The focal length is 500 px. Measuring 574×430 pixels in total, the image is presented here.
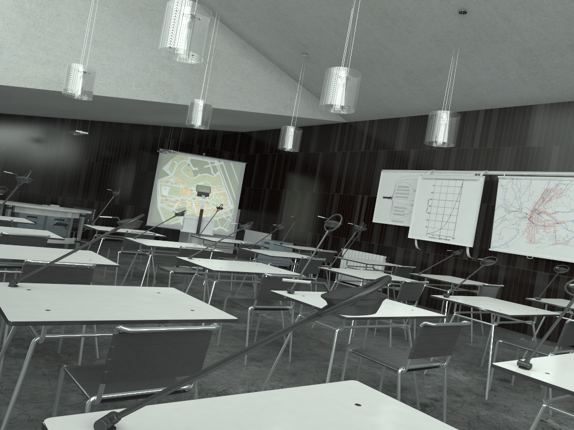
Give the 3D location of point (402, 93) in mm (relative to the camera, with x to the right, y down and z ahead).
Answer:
(1935, -2038, 8311)

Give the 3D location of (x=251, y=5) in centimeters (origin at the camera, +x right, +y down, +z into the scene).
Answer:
(-53, -320, 757)

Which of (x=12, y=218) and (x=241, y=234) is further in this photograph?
(x=241, y=234)

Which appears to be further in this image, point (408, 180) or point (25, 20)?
point (408, 180)

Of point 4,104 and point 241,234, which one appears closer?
point 4,104

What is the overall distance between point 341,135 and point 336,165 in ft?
2.11

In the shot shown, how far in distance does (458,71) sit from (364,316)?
5.56 metres

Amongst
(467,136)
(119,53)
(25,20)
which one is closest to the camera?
(25,20)

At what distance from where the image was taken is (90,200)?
11177 millimetres

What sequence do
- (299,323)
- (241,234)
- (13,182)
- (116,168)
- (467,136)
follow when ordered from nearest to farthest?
(299,323) → (467,136) → (13,182) → (116,168) → (241,234)

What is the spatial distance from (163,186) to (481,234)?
7.03 meters

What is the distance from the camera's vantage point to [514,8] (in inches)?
222

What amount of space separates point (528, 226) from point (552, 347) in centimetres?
335

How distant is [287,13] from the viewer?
7.43 meters

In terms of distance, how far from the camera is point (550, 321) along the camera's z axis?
21.7ft

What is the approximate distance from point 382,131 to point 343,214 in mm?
1765

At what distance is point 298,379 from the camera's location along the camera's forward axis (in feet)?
11.6

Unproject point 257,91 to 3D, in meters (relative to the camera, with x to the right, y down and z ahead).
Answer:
(-0.54, -2.21, 8.88)

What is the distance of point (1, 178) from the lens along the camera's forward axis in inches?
397

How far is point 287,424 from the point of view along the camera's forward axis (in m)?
1.16

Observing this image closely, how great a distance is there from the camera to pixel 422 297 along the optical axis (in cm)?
821

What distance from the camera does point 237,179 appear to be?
11.8m

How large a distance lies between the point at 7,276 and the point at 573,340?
5.71 meters
